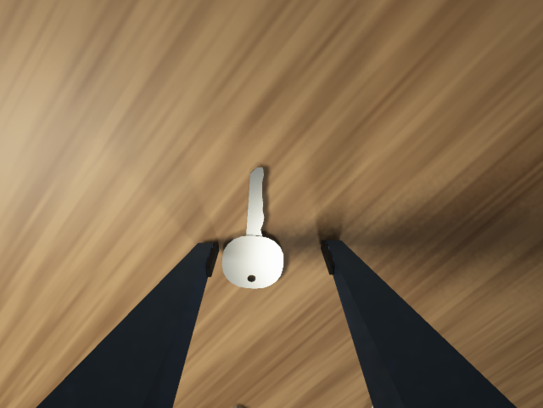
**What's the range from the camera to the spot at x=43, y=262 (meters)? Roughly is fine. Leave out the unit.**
0.13

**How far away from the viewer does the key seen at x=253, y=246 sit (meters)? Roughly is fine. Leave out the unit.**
0.13

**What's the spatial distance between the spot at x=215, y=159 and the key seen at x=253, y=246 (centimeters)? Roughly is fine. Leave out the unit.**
4

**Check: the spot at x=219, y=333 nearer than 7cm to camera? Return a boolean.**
false

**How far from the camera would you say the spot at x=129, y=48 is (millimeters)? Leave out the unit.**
101

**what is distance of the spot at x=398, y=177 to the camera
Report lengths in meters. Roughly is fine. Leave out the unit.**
0.12

